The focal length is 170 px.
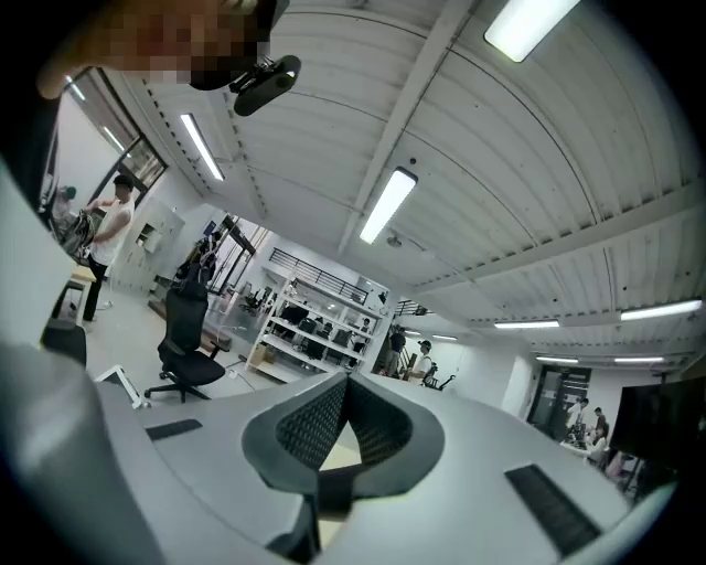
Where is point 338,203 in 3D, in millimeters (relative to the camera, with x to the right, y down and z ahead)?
(-152, -1222, 2230)

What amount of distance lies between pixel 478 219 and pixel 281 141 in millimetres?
2425

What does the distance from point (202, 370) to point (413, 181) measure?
2370mm

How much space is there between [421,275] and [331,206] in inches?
85.02

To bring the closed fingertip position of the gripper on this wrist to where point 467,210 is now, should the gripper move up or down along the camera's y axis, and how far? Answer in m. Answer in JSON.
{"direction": "up", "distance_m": 0.898}

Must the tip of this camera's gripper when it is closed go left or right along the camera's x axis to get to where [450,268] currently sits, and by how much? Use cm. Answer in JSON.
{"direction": "right", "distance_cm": 171.9}

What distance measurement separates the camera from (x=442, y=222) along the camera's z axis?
5.894 ft

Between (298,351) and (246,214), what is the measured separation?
337.0 cm

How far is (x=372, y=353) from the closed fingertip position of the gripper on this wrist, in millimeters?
3345

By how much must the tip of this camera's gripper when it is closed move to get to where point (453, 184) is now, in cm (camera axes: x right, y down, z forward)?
(101.3, -105.5, 119.2)

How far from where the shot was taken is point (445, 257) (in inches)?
93.97

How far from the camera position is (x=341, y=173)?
5.784 feet

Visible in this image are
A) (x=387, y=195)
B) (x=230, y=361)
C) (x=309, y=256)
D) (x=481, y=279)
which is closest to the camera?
(x=387, y=195)

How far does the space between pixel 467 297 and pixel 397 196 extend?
285.6 centimetres

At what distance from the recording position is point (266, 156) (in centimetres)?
182.1

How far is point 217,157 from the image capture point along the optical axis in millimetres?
1999

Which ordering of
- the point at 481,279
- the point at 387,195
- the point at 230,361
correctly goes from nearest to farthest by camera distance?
the point at 387,195, the point at 481,279, the point at 230,361

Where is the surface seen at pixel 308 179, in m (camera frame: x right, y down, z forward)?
(-0.557, -1.519, 2.037)

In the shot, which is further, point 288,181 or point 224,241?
point 224,241

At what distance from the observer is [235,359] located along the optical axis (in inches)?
103.75

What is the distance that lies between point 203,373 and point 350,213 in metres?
2.633

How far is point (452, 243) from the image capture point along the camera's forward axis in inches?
79.92

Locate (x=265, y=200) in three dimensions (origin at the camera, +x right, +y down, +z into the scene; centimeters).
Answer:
(-167.9, -179.6, 294.4)

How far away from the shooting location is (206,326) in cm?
278.9

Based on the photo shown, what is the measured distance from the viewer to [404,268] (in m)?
3.312

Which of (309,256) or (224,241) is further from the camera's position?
(309,256)
